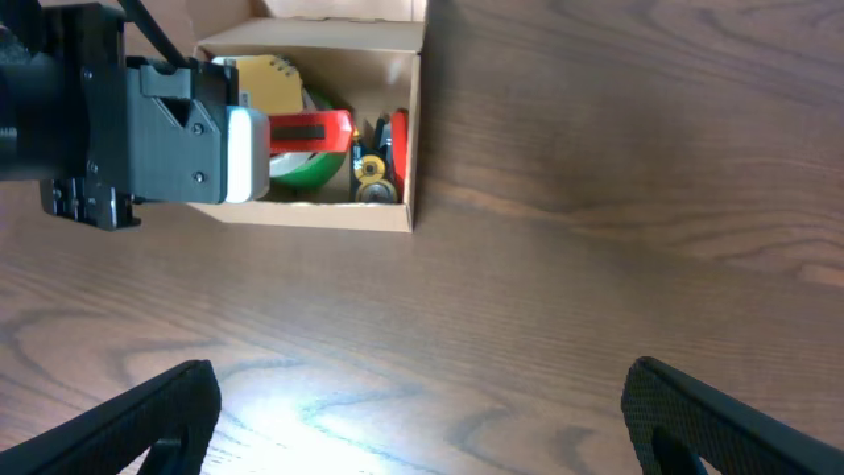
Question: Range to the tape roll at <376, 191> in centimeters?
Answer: Approx. 40.2 centimeters.

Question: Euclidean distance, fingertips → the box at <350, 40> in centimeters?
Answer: Approx. 36.4 centimeters.

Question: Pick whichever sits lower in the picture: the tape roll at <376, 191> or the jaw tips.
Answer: The jaw tips.

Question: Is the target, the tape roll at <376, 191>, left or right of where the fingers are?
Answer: Left.

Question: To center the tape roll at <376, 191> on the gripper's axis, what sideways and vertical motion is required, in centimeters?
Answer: 4.1 centimeters to the left, 5.8 centimeters down.

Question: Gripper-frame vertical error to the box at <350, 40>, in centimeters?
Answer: 7.2 centimeters up.

